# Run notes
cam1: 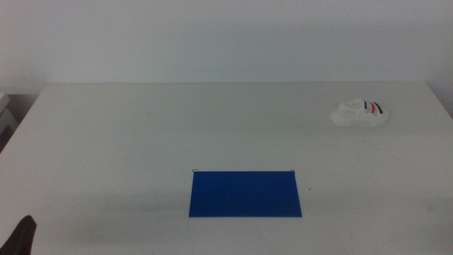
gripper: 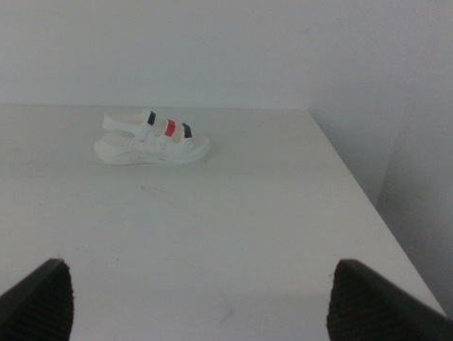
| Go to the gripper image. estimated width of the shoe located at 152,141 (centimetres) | 5.8 |
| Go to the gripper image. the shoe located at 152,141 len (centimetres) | 12.6 |
